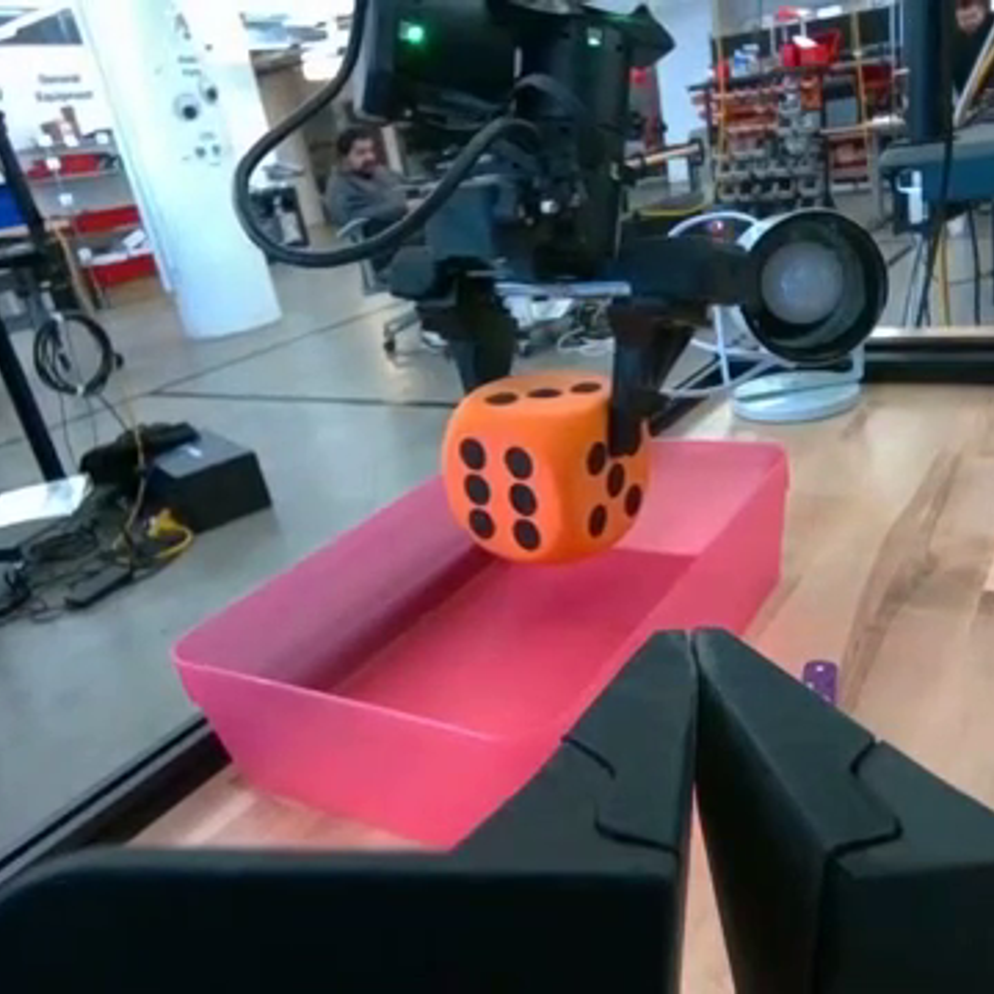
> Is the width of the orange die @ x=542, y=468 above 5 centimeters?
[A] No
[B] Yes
B
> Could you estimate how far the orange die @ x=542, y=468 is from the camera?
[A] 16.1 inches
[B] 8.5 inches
A
